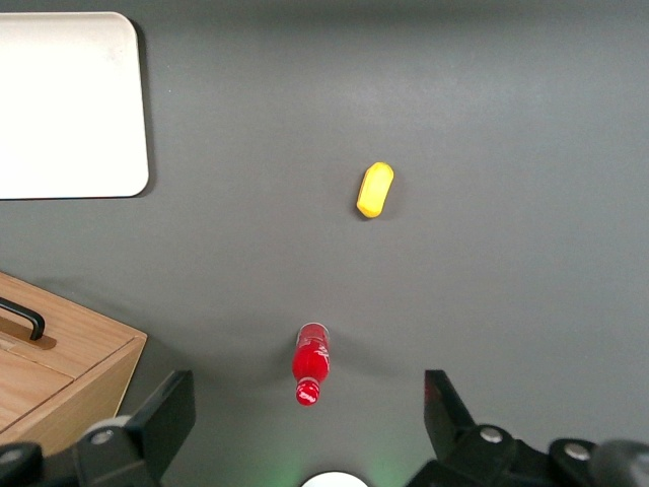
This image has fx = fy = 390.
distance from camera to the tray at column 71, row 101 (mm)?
approximately 582 mm

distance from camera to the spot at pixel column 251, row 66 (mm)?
approximately 582 mm

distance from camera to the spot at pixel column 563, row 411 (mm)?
approximately 681 mm

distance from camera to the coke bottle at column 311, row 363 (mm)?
approximately 507 mm

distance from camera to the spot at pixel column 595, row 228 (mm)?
approximately 634 mm

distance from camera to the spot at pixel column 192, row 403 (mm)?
approximately 147 mm

